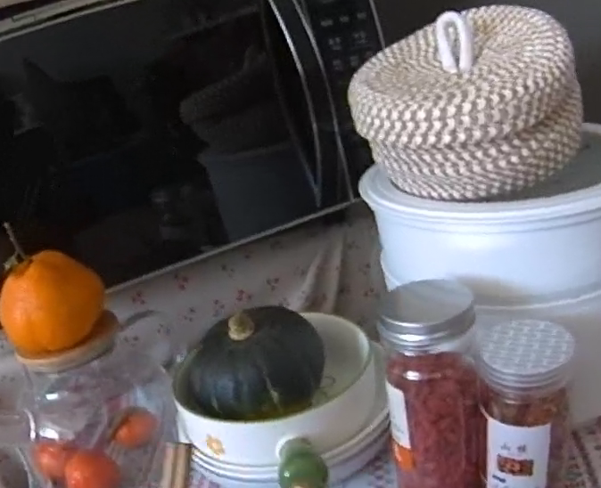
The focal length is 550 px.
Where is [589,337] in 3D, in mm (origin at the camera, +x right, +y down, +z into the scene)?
(200, 57, 415)

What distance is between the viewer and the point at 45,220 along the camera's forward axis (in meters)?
0.534

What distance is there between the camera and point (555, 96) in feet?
1.255

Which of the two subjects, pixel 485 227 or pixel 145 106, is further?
pixel 145 106

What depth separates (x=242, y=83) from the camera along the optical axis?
59.6 centimetres

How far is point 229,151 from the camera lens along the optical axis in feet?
1.987

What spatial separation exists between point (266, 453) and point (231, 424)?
0.031 meters

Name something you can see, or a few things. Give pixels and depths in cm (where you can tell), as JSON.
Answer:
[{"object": "white pot", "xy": [516, 275], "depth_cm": 40.4}, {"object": "dark green squash", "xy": [253, 364], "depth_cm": 44.8}, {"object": "clear glass jar", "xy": [85, 425]}, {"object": "coiled rope basket", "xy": [468, 114]}, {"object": "white bowl", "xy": [286, 427], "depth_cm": 41.6}, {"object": "big orange", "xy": [51, 302], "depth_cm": 43.7}]

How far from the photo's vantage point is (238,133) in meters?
0.606

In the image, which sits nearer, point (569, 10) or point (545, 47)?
point (545, 47)

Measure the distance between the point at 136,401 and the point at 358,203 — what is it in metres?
0.325

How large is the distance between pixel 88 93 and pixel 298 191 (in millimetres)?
224

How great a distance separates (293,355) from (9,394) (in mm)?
295

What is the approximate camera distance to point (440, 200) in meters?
0.437

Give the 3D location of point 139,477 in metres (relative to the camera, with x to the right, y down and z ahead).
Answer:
(-0.126, 0.189, 0.497)

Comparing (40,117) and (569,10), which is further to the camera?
(569,10)

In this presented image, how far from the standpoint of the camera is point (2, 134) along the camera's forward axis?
500 mm

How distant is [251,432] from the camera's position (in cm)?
41.8
